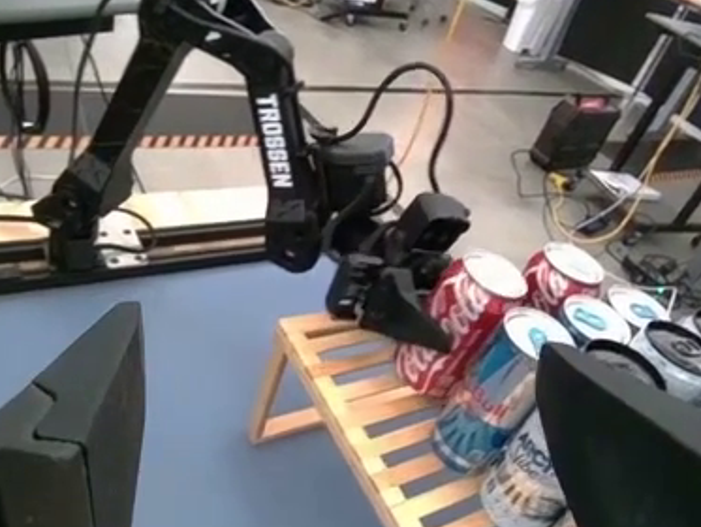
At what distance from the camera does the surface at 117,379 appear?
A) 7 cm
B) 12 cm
A
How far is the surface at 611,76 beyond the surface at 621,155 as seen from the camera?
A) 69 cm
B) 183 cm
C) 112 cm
B
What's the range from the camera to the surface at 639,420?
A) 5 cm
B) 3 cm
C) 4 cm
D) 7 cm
D
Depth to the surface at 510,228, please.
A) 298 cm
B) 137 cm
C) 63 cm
A
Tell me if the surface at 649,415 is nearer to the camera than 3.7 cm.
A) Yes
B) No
B
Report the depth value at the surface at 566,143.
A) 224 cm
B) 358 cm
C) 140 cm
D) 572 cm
B
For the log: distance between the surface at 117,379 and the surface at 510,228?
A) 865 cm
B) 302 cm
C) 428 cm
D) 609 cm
B
